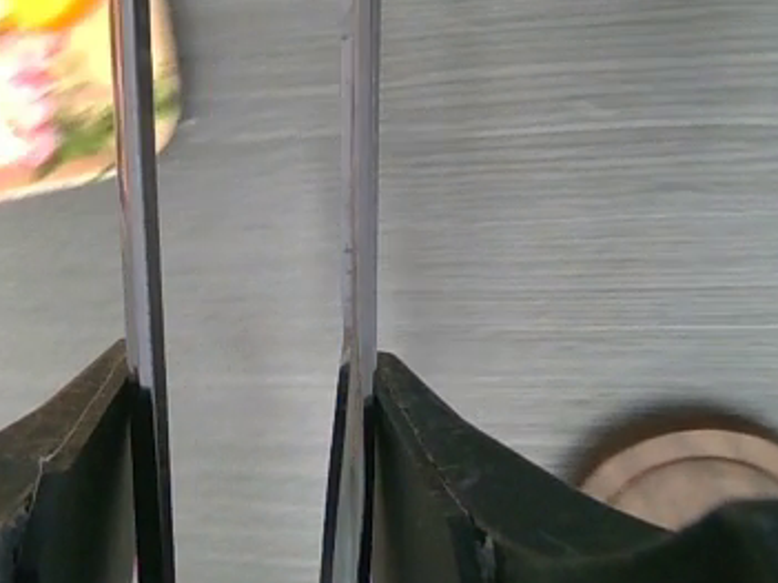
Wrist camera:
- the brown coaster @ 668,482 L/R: right
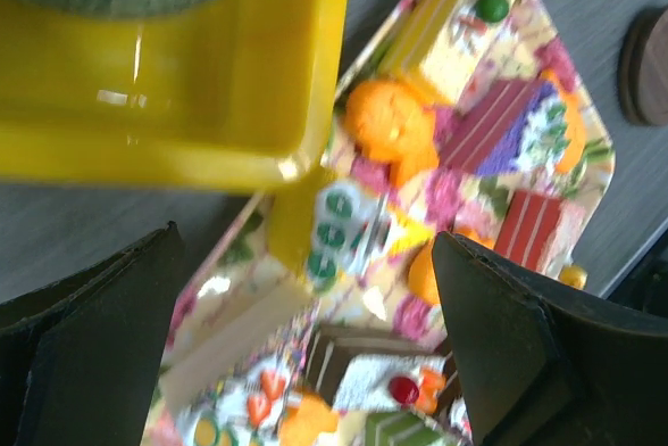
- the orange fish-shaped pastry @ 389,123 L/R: right
